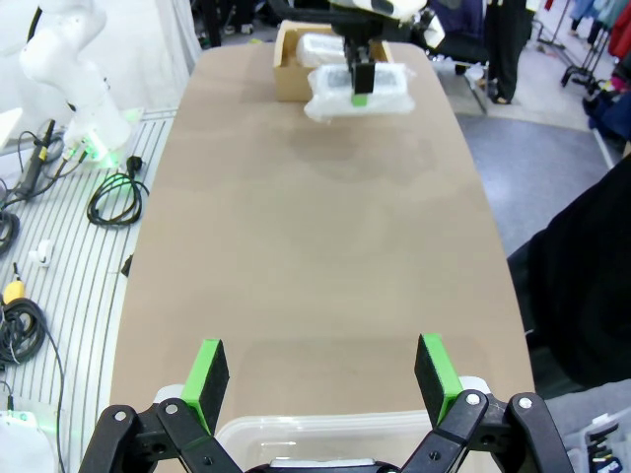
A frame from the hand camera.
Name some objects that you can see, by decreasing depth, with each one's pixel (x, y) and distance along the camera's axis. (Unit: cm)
- black chair: [465, 51], 181.8 cm
- black handheld tool: [28, 186], 74.5 cm
- coiled black cable: [133, 212], 73.4 cm
- white plastic part: [313, 49], 70.6 cm
- cardboard box: [291, 78], 66.3 cm
- white plastic part: [41, 256], 63.6 cm
- yellow plastic part: [15, 290], 60.1 cm
- coiled black cable: [24, 329], 56.5 cm
- clear plastic container: [390, 438], 39.8 cm

